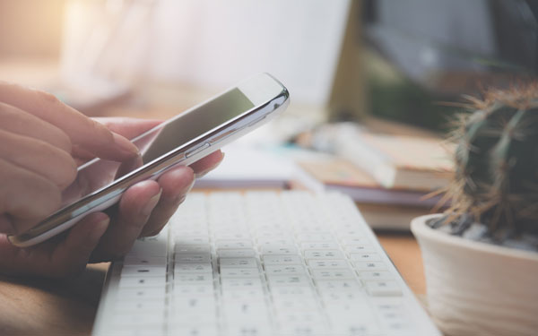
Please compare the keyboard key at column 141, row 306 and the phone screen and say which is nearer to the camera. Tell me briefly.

The keyboard key sits closer.

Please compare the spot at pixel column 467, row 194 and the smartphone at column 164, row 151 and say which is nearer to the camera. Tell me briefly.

The spot at pixel column 467, row 194 sits closer.

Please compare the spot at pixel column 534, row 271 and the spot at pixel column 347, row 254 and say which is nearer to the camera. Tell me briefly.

The spot at pixel column 534, row 271 sits closer.

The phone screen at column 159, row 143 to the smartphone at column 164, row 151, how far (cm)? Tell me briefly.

Looks like 1.3cm.

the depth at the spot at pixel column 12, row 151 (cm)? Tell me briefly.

The depth is 31.3cm.

